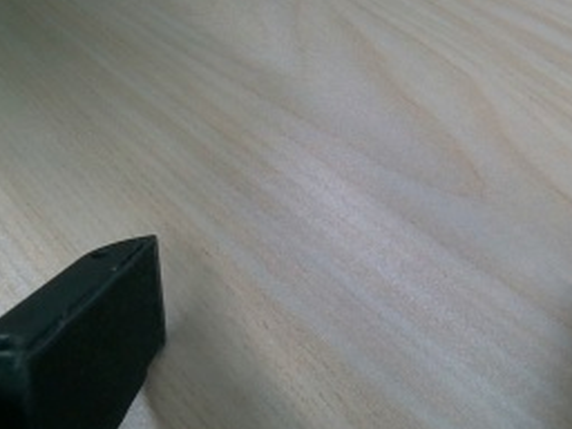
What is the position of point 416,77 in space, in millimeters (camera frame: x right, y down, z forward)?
(35, -37, 129)

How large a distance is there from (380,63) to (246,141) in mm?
43

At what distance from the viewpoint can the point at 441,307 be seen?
99 millimetres

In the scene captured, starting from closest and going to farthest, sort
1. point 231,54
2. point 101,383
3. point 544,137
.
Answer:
point 101,383 < point 544,137 < point 231,54

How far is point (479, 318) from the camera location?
0.097 meters

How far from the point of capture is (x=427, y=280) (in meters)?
0.102

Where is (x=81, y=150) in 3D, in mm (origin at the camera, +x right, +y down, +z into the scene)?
(-50, -16, 127)

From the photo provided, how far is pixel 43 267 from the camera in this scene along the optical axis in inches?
4.44

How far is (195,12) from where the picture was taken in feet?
0.483

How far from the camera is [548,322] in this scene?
95 millimetres

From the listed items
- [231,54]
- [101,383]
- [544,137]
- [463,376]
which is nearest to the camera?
[101,383]

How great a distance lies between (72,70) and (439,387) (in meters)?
0.125

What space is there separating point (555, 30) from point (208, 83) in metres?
0.099

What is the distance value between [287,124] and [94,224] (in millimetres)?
51

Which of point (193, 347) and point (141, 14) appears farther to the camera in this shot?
point (141, 14)

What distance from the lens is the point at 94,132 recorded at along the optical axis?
12.9 centimetres

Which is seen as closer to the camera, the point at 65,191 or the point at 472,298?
the point at 472,298

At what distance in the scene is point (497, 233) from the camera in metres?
0.105

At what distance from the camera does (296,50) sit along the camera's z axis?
13.7 cm

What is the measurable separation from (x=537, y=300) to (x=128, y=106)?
0.111 meters

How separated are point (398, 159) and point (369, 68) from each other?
0.101 feet

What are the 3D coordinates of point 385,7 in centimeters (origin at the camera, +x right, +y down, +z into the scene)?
(3.0, -6.1, 14.2)
